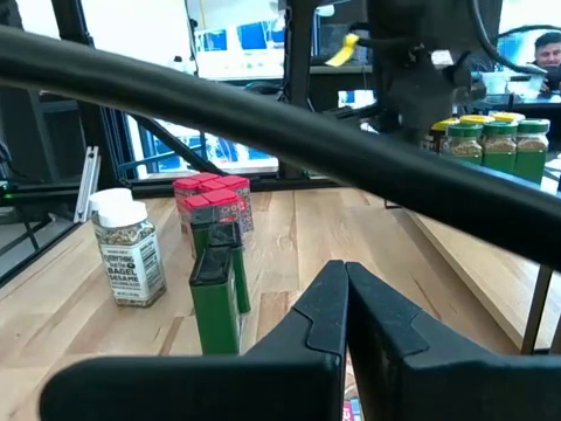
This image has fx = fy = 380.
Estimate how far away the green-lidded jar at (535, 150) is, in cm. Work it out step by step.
Physical size ≈ 3.9 cm
Endpoints: (517, 149), (546, 151)
Size in pixels = sqrt((546 - 517)^2 + (151 - 149)^2) = 29 px
Distance = focal length * physical size / size in pixels = 380 * 3.9 / 29 = 51.1 cm
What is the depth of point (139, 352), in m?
0.34
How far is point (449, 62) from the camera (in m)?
0.35
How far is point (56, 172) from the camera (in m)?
2.52
